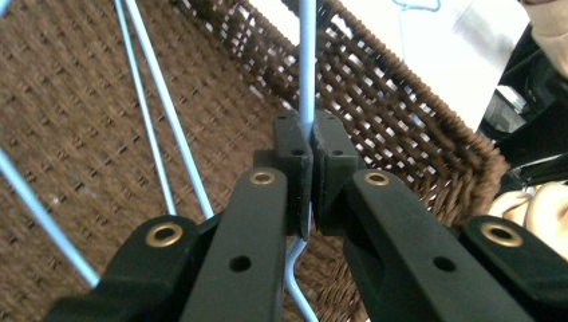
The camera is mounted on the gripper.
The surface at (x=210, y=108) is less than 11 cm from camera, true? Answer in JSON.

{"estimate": false}

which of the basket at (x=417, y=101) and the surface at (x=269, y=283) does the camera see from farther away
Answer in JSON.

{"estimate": "basket at (x=417, y=101)"}

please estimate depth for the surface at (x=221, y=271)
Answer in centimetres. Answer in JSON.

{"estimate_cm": 5.2}

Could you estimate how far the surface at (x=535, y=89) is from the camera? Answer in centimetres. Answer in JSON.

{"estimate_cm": 106.6}

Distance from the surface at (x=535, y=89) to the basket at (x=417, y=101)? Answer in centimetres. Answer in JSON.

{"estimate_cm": 123.8}

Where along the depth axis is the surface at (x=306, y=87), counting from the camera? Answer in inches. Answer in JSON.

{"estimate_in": 4.0}

